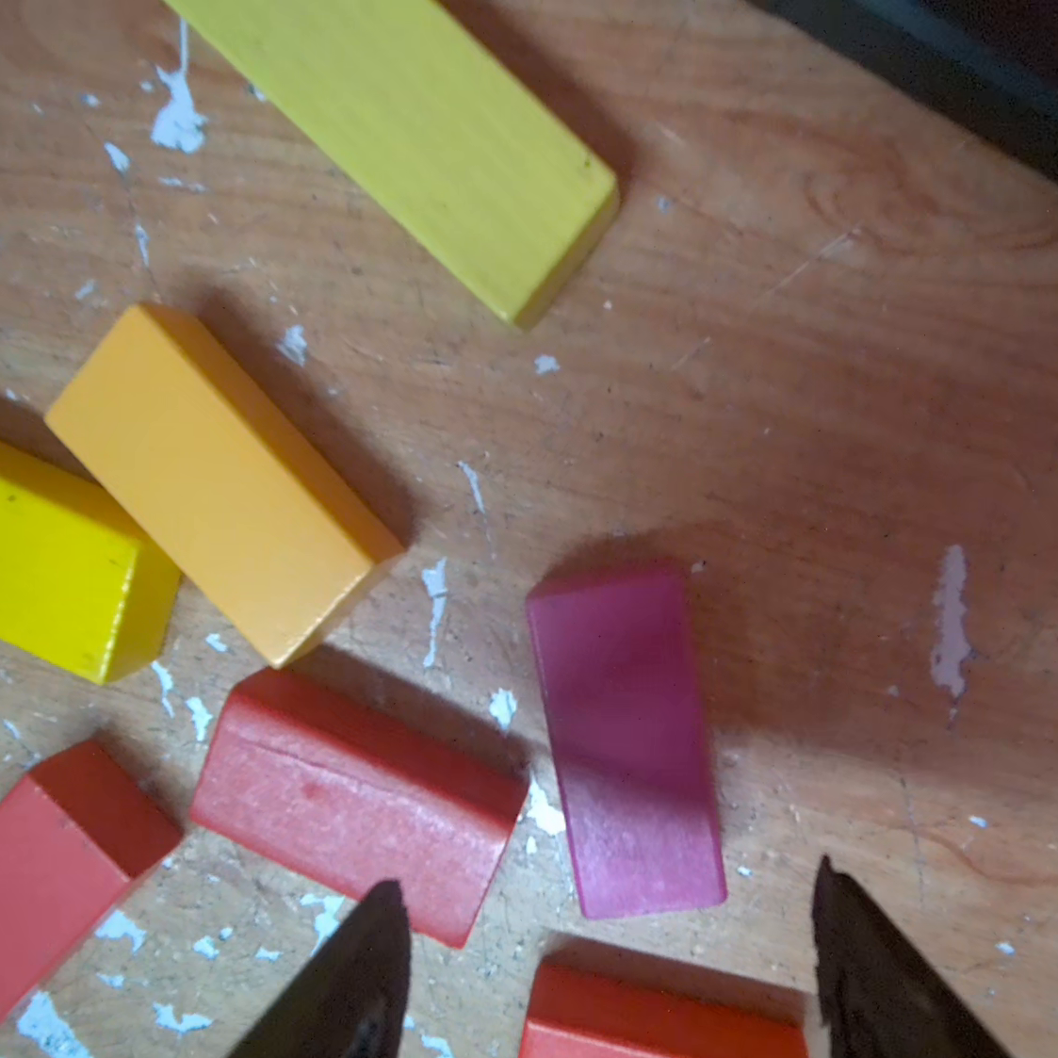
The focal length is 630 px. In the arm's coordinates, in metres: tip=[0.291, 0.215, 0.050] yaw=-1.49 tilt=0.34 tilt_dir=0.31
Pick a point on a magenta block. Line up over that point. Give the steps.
Magenta block: at (623, 733)
Going straight down, the gripper lands at: (627, 828)
Gap right in the image ≈ -0.002 m
Gap up in the image ≈ 0.017 m
Image right, in the arm's axes = (cos(yaw), sin(yaw)) = (cos(-1.49), sin(-1.49)) = (0.081, -0.997)
Image up, in the arm's axes = (-sin(yaw), cos(yaw)) = (0.997, 0.081)
Move = gap right × image right + gap up × image up = -0.002 × (0.081, -0.997) + 0.017 × (0.997, 0.081) = (0.017, 0.003) m
Target = tip + move = (0.291, 0.215) + (0.017, 0.003) = (0.308, 0.218) m
Length of the move = √(0.017² + 0.003²) = 0.017 m
Lined up to begin with (within 0.02 m)? 0.017 < 0.02, so yes
